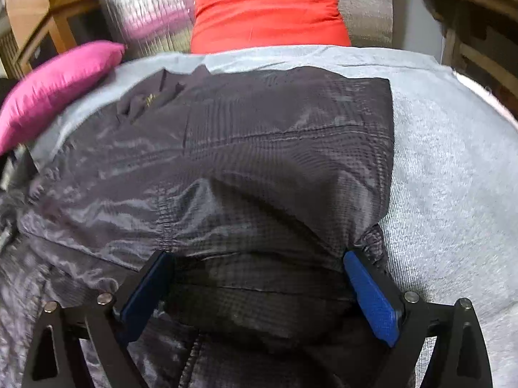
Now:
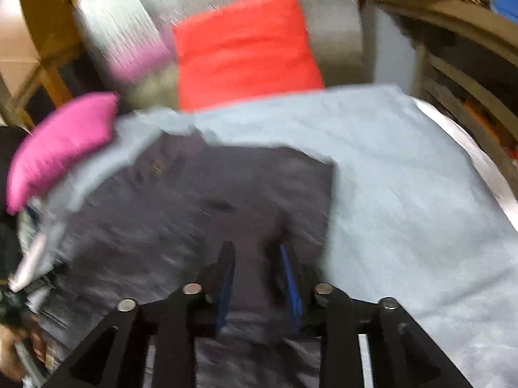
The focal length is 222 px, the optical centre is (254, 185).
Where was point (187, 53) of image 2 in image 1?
[205, 6]
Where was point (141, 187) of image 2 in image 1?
[122, 113]
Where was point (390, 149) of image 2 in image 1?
[436, 101]
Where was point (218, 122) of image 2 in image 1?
[230, 61]
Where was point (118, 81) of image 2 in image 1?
[129, 37]
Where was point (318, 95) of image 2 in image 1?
[348, 48]
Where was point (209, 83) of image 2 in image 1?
[225, 33]
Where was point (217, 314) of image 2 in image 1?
on the gripper
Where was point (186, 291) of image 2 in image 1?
on the gripper
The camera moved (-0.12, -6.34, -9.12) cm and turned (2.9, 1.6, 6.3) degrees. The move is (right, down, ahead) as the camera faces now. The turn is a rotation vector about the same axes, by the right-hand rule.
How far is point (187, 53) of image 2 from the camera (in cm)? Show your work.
Same point in image 1: (205, 6)
Lens distortion: too large to triangulate
Depth by eye ≈ 59.9 cm
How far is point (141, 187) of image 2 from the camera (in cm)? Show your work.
Same point in image 1: (122, 113)
Lens distortion: too large to triangulate
Depth by eye ≈ 32.5 cm
